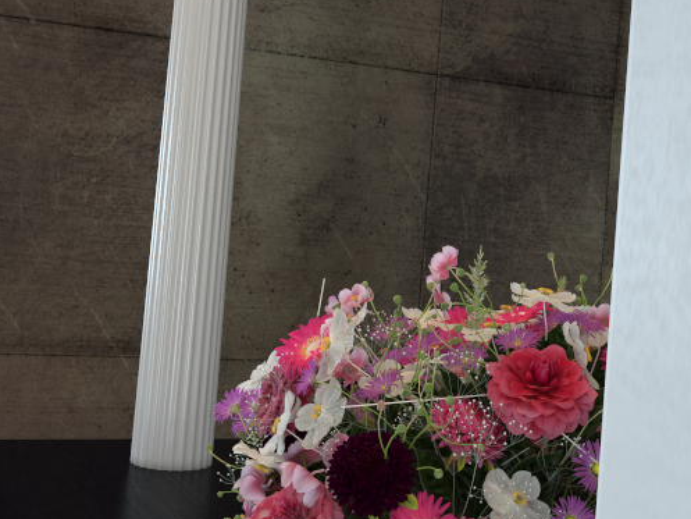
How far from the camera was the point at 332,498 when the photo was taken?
45.5 inches

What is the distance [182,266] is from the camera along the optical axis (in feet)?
8.90

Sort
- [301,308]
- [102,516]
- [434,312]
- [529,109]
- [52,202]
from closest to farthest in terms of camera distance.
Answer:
[434,312] < [102,516] < [52,202] < [301,308] < [529,109]

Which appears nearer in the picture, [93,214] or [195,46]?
[195,46]

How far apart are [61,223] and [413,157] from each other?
119cm

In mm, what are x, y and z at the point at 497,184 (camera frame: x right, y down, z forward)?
(541, -267, 4373)

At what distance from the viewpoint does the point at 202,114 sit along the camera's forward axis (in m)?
2.70

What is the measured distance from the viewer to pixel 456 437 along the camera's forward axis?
109cm

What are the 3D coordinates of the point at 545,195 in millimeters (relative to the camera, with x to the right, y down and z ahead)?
(729, -232, 4447)

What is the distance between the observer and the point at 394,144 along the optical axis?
422 cm

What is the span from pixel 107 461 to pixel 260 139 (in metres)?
1.54

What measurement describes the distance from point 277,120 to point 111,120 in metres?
0.54

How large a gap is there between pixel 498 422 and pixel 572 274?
136 inches

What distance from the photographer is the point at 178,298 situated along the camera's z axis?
8.90 ft

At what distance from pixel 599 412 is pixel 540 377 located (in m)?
0.06

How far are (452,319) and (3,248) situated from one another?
271 cm

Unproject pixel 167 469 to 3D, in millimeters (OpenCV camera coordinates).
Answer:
(-378, 447, 2721)

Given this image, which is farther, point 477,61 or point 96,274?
point 477,61

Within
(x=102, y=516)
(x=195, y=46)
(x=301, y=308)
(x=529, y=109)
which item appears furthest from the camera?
(x=529, y=109)

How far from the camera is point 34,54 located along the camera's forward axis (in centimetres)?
378

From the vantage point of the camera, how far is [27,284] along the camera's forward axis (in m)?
3.82

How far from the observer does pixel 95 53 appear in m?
3.85

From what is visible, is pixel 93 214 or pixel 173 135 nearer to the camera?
pixel 173 135
